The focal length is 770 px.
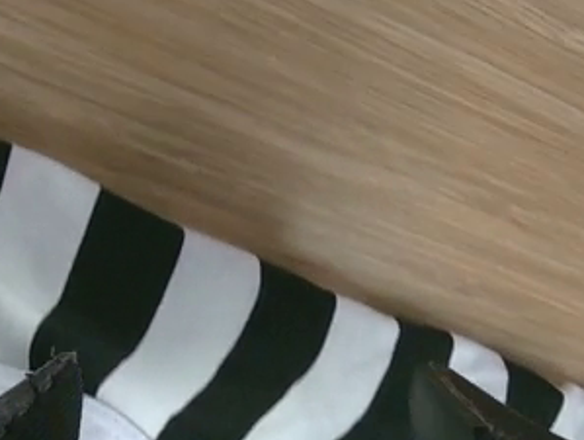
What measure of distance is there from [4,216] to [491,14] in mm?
121

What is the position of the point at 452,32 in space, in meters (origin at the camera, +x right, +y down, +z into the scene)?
(0.038, -0.044, 0.187)

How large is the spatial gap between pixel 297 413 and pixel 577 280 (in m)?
0.088

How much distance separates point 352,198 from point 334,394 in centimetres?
4.8

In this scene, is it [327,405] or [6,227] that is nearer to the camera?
[6,227]

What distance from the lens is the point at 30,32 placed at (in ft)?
0.531

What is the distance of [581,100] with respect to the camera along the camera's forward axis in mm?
200

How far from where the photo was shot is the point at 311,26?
17.7 centimetres

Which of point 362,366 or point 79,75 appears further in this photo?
point 362,366

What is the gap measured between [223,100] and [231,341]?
5.5 centimetres

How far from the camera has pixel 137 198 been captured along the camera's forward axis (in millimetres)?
176

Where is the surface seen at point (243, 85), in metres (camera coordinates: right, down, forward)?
(-0.011, -0.030, 0.176)

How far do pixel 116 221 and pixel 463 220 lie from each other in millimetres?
89

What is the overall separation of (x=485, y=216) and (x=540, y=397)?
5.4 centimetres

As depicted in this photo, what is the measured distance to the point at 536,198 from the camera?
0.204 metres

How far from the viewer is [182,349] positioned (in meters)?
0.176

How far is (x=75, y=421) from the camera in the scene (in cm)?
13.8

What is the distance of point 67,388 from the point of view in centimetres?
13.1

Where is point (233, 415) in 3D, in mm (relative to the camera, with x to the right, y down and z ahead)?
(-14, 48, 184)

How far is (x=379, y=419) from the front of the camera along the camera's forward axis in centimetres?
19.4
